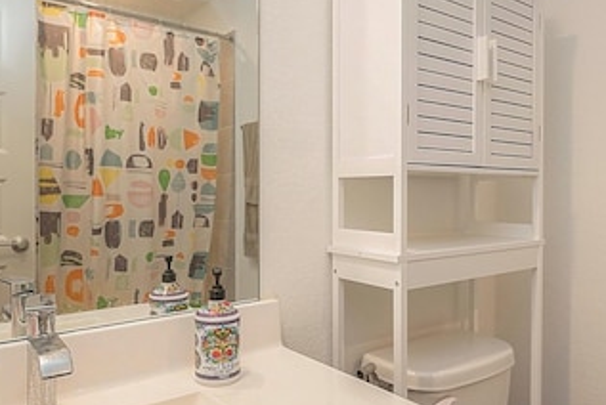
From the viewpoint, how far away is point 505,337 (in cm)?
158

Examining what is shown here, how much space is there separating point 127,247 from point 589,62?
1342 millimetres

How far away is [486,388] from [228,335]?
70 centimetres

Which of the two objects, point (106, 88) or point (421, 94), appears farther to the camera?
point (421, 94)

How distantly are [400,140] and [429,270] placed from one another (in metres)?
0.28

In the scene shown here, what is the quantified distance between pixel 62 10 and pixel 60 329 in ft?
1.69

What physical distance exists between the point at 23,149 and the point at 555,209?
1.41 meters

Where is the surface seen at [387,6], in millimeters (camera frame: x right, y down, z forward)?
(173, -407, 998)

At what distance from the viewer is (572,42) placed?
4.67 ft

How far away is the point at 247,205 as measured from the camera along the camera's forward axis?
1.00 metres

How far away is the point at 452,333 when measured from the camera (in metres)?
1.39

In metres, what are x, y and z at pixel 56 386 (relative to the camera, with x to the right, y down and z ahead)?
(-0.37, 0.28, 0.71)

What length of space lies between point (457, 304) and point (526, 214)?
349mm

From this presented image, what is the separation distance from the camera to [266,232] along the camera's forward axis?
40.5 inches

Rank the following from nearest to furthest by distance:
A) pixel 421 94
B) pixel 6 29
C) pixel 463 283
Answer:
pixel 6 29 → pixel 421 94 → pixel 463 283

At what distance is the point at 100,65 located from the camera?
815mm

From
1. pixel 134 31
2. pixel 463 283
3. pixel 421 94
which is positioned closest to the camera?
pixel 134 31

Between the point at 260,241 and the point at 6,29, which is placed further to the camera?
the point at 260,241

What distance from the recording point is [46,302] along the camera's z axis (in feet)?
2.22

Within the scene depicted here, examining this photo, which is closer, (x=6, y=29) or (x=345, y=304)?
(x=6, y=29)

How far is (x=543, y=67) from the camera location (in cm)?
137

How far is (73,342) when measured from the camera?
748 millimetres

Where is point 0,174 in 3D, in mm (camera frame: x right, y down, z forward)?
(-461, -42, 720)
